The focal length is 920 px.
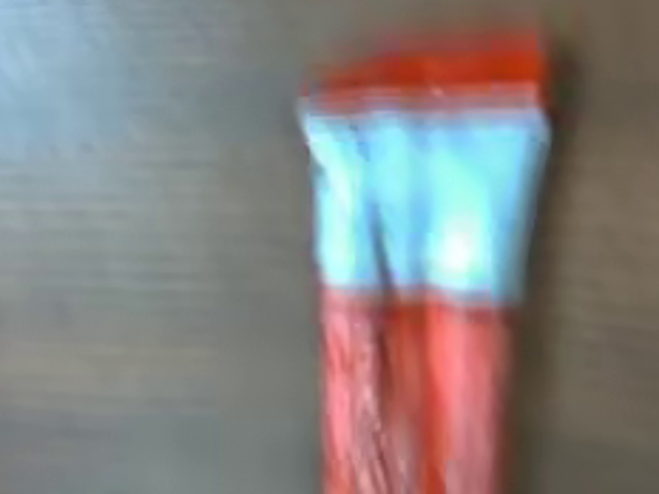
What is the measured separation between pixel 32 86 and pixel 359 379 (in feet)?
0.237

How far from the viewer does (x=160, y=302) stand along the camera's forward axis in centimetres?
15.3

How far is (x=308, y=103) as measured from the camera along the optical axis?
0.449ft

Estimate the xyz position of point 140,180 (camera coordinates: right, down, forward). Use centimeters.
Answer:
(-3.1, -1.1, 15.0)

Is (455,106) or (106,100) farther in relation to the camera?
(106,100)

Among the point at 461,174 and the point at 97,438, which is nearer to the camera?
the point at 461,174

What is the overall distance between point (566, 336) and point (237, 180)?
2.18 inches

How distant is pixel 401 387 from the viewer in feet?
0.436

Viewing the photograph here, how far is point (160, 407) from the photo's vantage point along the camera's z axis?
157mm

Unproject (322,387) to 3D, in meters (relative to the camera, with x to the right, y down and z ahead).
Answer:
(-0.001, 0.023, 0.149)

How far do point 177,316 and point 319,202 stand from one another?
32 mm

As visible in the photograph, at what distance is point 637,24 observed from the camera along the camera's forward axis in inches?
4.95

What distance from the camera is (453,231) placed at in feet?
0.418

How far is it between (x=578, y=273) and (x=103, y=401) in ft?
0.273

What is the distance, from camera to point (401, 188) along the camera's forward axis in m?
0.127

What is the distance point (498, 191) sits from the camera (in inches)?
4.96

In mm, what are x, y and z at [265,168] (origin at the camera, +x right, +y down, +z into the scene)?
(-10, -12, 144)

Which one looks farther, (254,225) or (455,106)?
(254,225)

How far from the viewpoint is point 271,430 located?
153 millimetres

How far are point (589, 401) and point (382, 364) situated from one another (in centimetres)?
3.2
